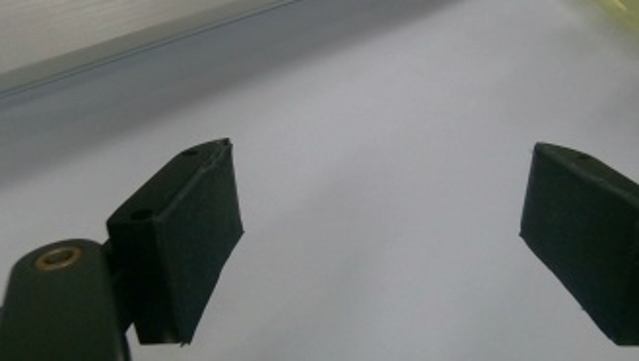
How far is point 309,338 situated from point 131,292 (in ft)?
0.337

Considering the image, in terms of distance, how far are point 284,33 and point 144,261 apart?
20.4 centimetres

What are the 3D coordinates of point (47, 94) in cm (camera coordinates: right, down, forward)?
(-12.5, -4.0, 20.4)

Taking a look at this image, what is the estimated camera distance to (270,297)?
17.2cm

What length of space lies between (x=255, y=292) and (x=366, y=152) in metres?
0.090

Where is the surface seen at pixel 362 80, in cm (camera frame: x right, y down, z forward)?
(2.5, -5.8, 24.3)

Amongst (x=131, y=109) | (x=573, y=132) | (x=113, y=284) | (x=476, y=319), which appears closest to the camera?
(x=113, y=284)

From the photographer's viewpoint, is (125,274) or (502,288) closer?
(125,274)

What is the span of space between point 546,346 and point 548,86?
17.2cm

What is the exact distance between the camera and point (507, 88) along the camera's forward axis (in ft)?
0.855

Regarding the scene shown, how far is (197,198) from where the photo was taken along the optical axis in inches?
3.40

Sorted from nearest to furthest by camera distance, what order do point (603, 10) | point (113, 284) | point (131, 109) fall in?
point (113, 284)
point (131, 109)
point (603, 10)

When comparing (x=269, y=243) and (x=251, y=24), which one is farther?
(x=251, y=24)

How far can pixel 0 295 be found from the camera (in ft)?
0.520

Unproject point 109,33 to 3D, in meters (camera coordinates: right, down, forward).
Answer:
(-0.099, -0.070, 0.208)

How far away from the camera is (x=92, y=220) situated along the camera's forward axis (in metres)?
0.177

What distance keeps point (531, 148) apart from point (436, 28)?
0.342ft

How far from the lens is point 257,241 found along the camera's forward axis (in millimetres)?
183

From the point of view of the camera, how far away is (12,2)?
0.210 meters

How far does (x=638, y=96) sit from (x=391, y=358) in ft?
0.864

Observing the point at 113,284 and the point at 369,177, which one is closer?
the point at 113,284

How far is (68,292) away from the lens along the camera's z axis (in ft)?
0.217

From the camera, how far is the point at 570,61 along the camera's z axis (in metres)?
0.287
